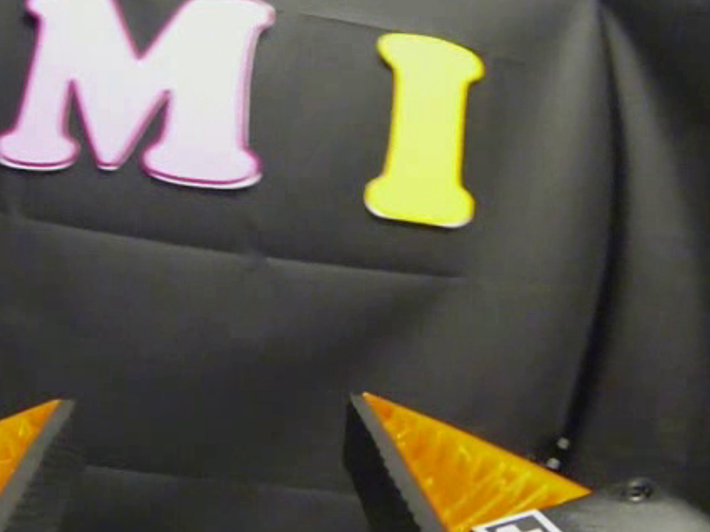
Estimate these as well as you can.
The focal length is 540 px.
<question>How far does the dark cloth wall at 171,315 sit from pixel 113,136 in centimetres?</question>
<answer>roughly 25.4 centimeters</answer>
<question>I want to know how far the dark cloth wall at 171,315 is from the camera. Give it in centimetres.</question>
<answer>roughly 60.3 centimeters</answer>
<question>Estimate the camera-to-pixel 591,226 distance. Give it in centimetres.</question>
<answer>roughly 74.9 centimeters</answer>
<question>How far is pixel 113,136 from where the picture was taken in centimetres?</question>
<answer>roughly 56.6 centimeters</answer>
